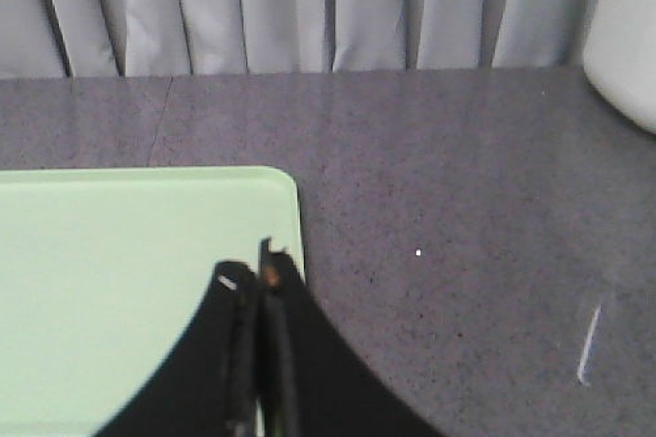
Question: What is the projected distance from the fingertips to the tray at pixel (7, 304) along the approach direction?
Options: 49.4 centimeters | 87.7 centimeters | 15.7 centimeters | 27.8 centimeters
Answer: 27.8 centimeters

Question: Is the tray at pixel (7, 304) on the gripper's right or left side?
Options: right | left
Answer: left

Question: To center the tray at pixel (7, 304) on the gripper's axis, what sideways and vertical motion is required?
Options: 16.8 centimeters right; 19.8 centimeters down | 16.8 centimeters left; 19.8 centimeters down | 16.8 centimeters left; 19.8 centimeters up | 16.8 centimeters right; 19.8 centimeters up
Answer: 16.8 centimeters left; 19.8 centimeters down

